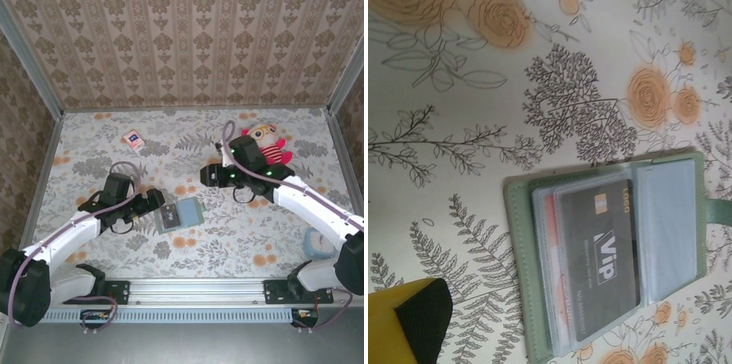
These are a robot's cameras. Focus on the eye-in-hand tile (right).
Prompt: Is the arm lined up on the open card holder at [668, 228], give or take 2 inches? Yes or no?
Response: no

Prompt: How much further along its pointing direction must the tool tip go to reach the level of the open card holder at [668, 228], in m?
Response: 0.107 metres

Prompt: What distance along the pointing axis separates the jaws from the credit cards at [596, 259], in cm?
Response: 6.5 centimetres

